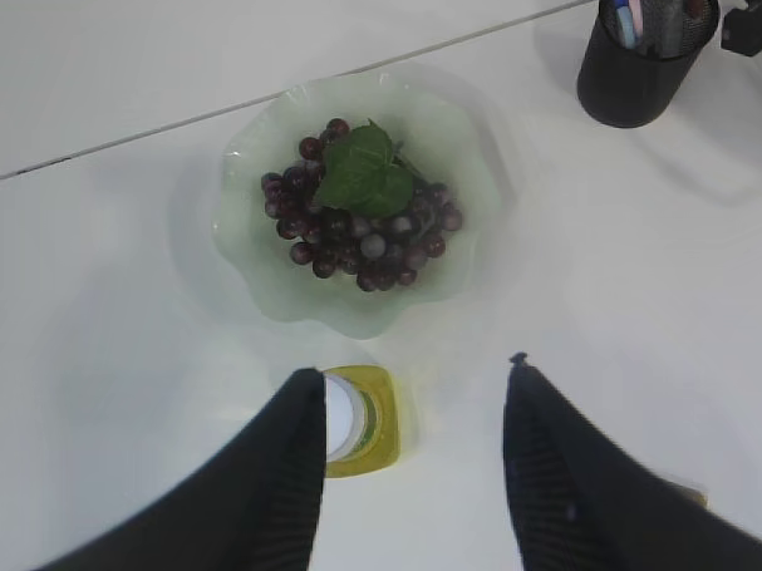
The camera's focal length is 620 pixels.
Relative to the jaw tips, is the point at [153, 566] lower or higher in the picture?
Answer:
lower
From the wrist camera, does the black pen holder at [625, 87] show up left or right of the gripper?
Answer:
right
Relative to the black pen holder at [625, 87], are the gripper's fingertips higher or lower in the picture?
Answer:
lower
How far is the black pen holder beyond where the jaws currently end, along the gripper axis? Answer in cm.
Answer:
39.1
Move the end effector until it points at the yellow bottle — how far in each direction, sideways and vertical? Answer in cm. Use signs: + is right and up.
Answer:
[-2.2, -13.1]
